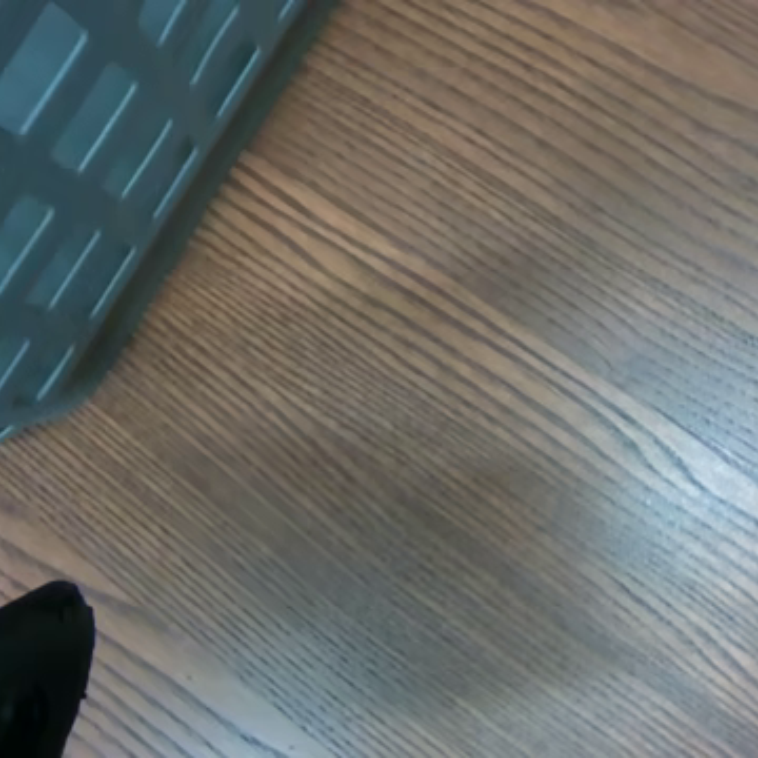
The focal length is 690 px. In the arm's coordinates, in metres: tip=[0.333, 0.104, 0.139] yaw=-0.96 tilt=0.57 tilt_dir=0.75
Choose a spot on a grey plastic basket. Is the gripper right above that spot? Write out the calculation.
Grey plastic basket: at (9, 135)
Where the gripper would land: (477, 521)
Offset right in the picture ≈ -0.092 m
Offset up in the picture ≈ 0.088 m
Picture right, in the arm's axes = (cos(yaw), sin(yaw)) = (cos(-0.96), sin(-0.96)) = (0.574, -0.819)
Picture up, in the arm's axes = (-sin(yaw), cos(yaw)) = (0.819, 0.574)
Move = offset right × picture right + offset up × picture up = -0.092 × (0.574, -0.819) + 0.088 × (0.819, 0.574) = (0.019, 0.126) m
Goal = tip + move = (0.333, 0.104) + (0.019, 0.126) = (0.352, 0.230) m
Length of the move = √(0.019² + 0.126²) = 0.127 m
Lined up (within 0.02 m)? 0.127 ≥ 0.02, so no
